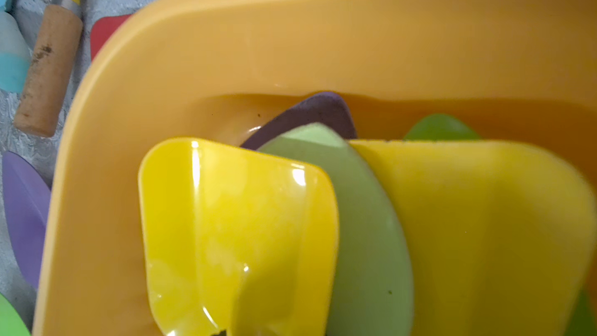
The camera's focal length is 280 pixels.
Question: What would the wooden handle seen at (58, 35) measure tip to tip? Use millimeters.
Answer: ~82 mm.

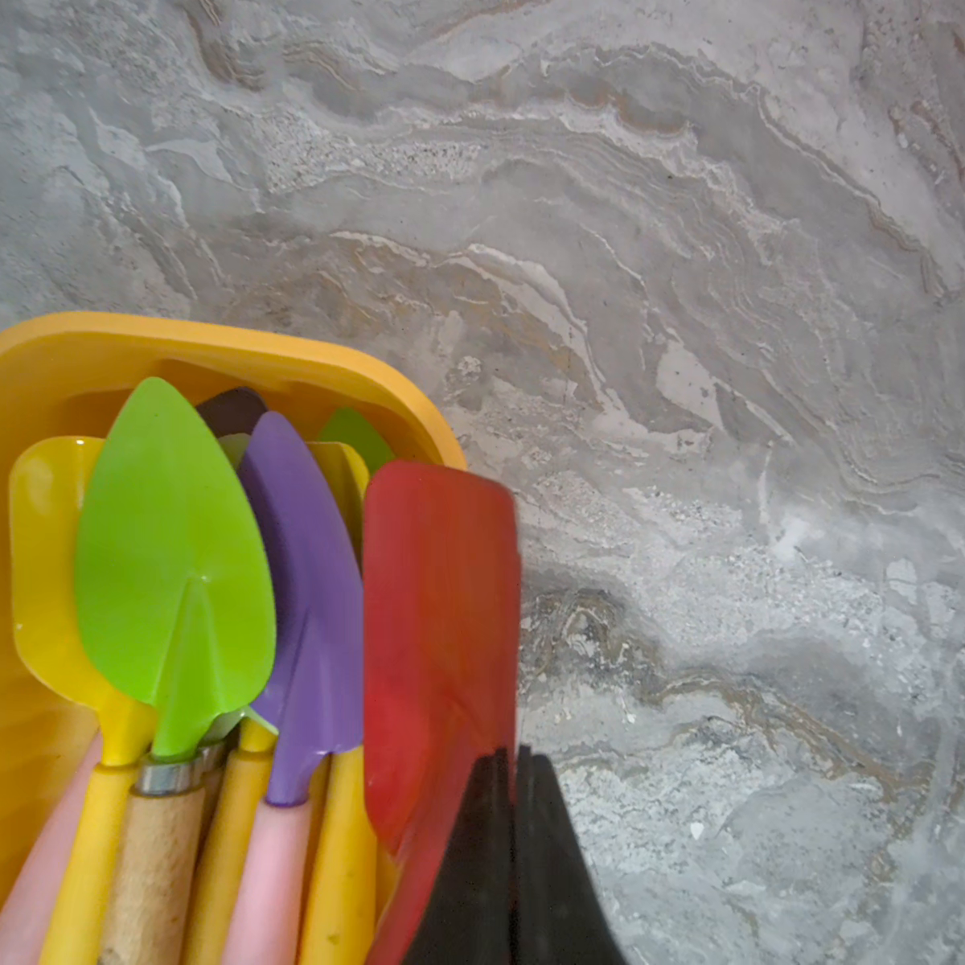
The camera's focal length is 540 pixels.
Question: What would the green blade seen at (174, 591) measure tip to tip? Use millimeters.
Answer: ~105 mm.

